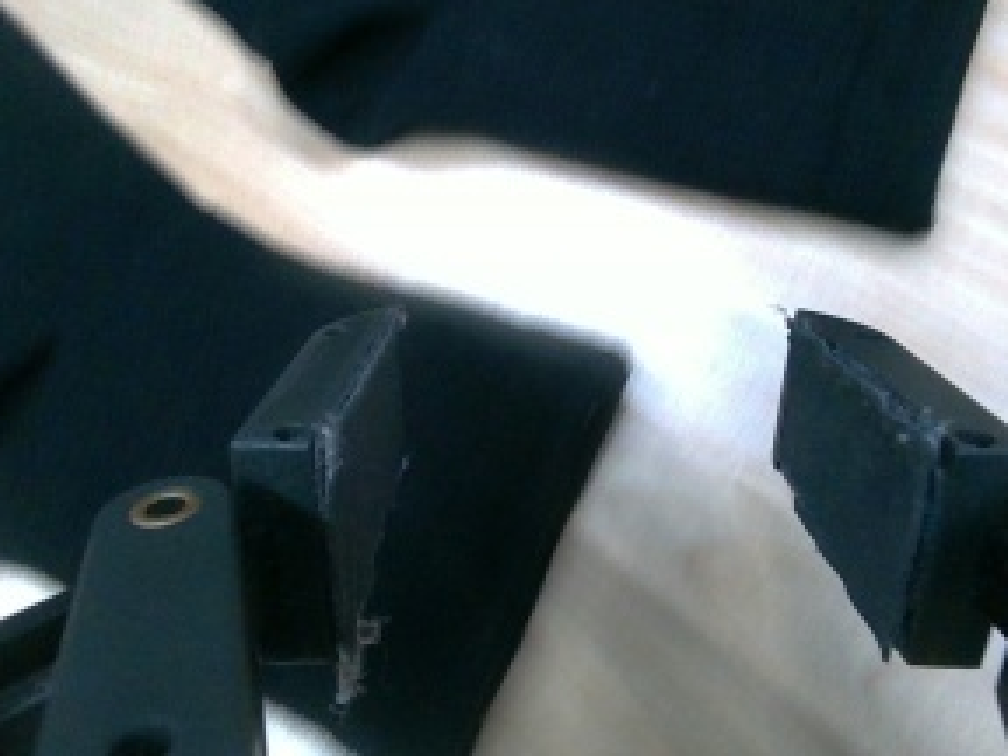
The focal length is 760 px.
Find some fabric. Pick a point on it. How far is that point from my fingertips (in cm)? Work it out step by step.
Where the fingertips would meet: pixel (576, 379), depth ~ 11.2 cm
Fabric: pixel (712, 57), depth ~ 15.9 cm
Ahead = object depth - fingertip depth = 15.9 - 11.2 = 4.7 cm
Right of the fingertips ~ 3.2 cm
Down from the fingertips ~ -6.5 cm
Straight-line distance = sqrt(ahead**2 + right**2 + down**2) = sqrt(4.7**2 + 3.2**2 + (-6.5)**2) = 8.6 cm
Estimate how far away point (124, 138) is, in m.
0.18
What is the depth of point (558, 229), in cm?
15.1
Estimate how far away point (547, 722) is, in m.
0.11
